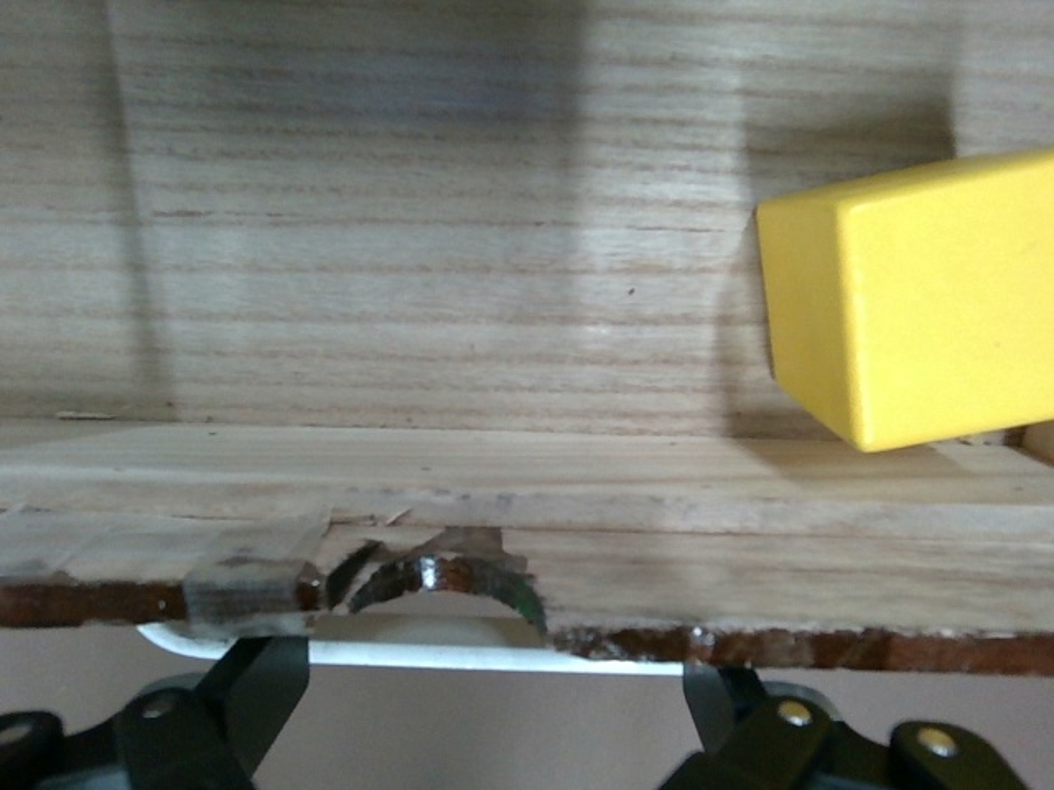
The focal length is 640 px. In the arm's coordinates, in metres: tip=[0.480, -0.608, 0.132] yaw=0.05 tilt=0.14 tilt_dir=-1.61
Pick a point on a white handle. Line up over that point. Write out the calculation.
White handle: at (496, 654)
Going straight down, the gripper lands at: (492, 643)
Offset right in the image ≈ 0.002 m
Offset up in the image ≈ 0.001 m
Image right, in the arm's axes = (cos(yaw), sin(yaw)) = (cos(0.05), sin(0.05)) = (0.999, 0.050)
Image up, in the arm's axes = (-sin(yaw), cos(yaw)) = (-0.050, 0.999)
Move = offset right × image right + offset up × image up = 0.002 × (0.999, 0.050) + 0.001 × (-0.050, 0.999) = (0.002, 0.001) m
Target = tip + move = (0.480, -0.608) + (0.002, 0.001) = (0.482, -0.607) m
Length of the move = √(0.002² + 0.001²) = 0.002 m
Lined up to begin with (within 0.02 m)? 0.002 < 0.02, so yes
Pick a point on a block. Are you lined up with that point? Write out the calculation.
Block: at (914, 313)
Going straight down, the gripper lands at: (492, 643)
Offset right in the image ≈ 0.081 m
Offset up in the image ≈ 0.086 m
Image right, in the arm's axes = (cos(yaw), sin(yaw)) = (cos(0.05), sin(0.05)) = (0.999, 0.050)
Image up, in the arm's axes = (-sin(yaw), cos(yaw)) = (-0.050, 0.999)
Move = offset right × image right + offset up × image up = 0.081 × (0.999, 0.050) + 0.086 × (-0.050, 0.999) = (0.077, 0.090) m
Target = tip + move = (0.480, -0.608) + (0.077, 0.090) = (0.557, -0.518) m
Length of the move = √(0.077² + 0.090²) = 0.118 m
Lined up (within 0.02 m)? 0.118 ≥ 0.02, so no
